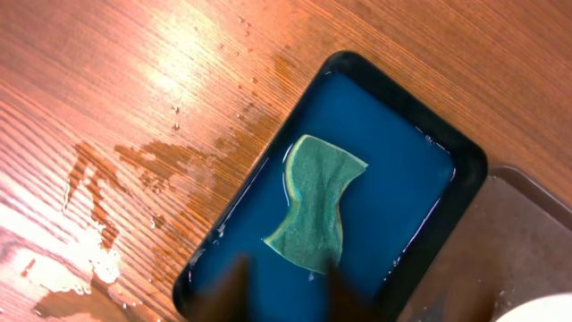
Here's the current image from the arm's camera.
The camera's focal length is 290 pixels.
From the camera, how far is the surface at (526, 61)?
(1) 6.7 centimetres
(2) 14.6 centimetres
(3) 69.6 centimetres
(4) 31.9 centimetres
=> 4
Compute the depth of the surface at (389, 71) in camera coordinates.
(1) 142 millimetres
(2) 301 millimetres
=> 2
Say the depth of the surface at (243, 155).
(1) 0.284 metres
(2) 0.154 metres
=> 1
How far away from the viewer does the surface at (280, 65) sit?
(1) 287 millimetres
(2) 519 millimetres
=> 1
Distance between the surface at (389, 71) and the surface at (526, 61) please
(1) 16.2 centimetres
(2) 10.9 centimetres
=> 1
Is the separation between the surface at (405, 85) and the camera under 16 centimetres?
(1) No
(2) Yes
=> 1
